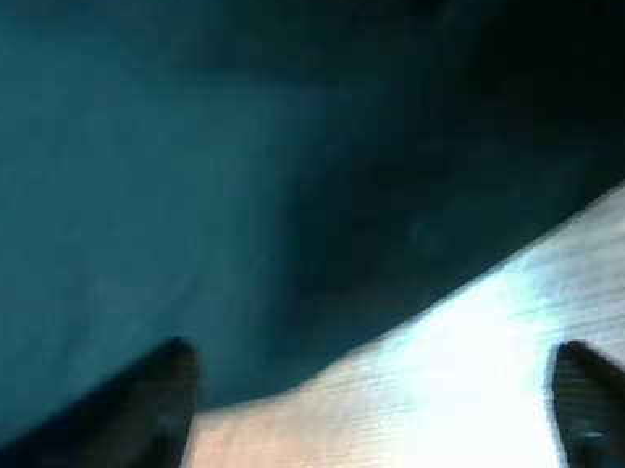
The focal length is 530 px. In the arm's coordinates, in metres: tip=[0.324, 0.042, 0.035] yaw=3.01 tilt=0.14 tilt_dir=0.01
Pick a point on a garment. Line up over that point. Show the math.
Garment: pixel (225, 131)
Spot straight below the gripper: (396, 242)
Error right in the image ≈ -0.043 m
Error up in the image ≈ 0.027 m
Image right, in the arm's axes = (cos(yaw), sin(yaw)) = (cos(3.01), sin(3.01)) = (-0.991, 0.131)
Image up, in the arm's axes = (-sin(yaw), cos(yaw)) = (-0.131, -0.991)
Move = error right × image right + error up × image up = -0.043 × (-0.991, 0.131) + 0.027 × (-0.131, -0.991) = (0.039, -0.032) m
Goal = tip + move = (0.324, 0.042) + (0.039, -0.032) = (0.363, 0.010) m
Distance to move = √(0.039² + (-0.032)²) = 0.050 m
Lined up before the move (within 0.02 m)? 0.050 ≥ 0.02, so no
